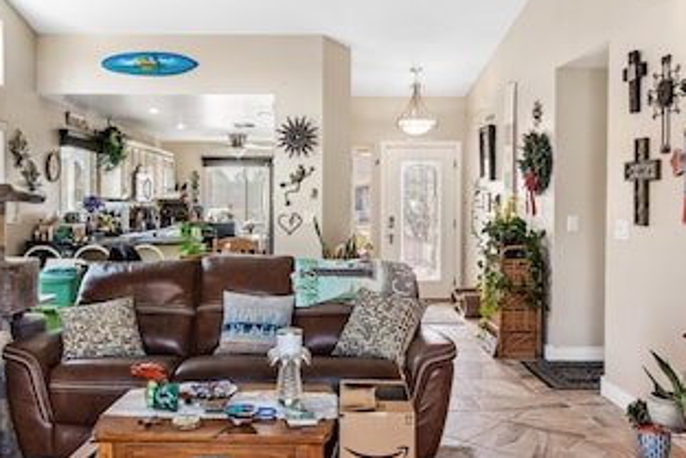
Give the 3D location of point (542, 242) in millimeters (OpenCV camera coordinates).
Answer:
(1663, 102, 5335)

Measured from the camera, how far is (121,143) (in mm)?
7485

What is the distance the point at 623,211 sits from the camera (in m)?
4.10

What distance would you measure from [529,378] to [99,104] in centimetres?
488

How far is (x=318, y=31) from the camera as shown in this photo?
234 inches

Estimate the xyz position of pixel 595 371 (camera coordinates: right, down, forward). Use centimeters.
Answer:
(194, 109, 496)

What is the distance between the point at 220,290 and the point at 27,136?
3.08 m

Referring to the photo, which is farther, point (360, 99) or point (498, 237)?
point (360, 99)

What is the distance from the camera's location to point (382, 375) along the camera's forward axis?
3.33m

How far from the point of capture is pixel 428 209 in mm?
8258

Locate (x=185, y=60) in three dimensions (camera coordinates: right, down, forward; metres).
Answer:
(-1.51, -1.62, 5.91)

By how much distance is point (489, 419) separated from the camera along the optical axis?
394cm

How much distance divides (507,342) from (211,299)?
8.95ft

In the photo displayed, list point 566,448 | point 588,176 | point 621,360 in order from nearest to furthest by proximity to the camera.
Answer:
point 566,448 → point 621,360 → point 588,176

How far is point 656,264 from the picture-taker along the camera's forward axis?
3.73 m

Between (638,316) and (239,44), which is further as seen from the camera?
(239,44)

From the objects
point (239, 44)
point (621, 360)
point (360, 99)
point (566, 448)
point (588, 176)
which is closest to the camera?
point (566, 448)

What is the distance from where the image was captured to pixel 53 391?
3.12 metres

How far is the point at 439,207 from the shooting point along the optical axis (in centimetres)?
825

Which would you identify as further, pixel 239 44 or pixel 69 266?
pixel 239 44

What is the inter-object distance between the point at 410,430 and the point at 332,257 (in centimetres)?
382

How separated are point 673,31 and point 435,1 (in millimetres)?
2387

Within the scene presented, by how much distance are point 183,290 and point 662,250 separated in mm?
2812
